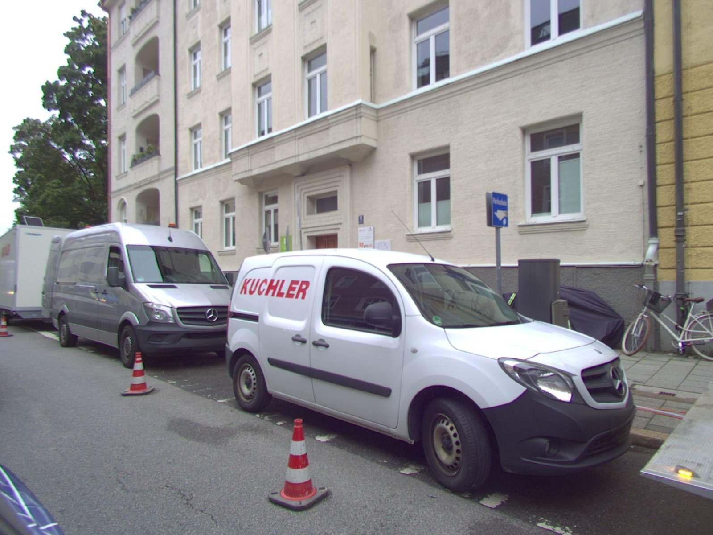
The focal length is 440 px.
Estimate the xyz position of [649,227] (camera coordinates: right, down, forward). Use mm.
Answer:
(5114, -675, 7638)

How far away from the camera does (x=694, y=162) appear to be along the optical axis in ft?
23.5

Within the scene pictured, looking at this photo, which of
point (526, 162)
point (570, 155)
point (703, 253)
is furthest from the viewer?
point (526, 162)

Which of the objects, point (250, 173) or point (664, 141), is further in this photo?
point (250, 173)

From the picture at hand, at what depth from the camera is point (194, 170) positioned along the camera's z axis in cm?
2064

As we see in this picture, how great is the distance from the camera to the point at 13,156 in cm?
3685

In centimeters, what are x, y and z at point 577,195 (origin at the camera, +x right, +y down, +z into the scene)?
(437, -137, 870)

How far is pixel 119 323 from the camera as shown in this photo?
764 cm

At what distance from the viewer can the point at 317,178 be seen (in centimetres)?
1389

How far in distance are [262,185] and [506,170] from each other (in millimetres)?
9451

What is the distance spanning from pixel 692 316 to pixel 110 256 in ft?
33.2

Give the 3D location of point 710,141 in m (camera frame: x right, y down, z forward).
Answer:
(5.68, -1.96, 7.01)

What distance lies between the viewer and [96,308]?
8.39m

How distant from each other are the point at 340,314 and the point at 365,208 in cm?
848

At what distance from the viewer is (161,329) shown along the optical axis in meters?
6.98

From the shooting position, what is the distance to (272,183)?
15700 millimetres

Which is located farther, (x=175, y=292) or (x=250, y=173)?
(x=250, y=173)

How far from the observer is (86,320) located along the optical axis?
345 inches

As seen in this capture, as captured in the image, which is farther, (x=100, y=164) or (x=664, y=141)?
(x=100, y=164)

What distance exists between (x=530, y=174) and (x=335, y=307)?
679cm

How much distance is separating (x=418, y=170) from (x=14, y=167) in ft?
131

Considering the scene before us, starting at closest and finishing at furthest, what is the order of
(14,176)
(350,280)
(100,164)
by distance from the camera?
1. (350,280)
2. (14,176)
3. (100,164)

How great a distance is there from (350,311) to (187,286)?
4424mm
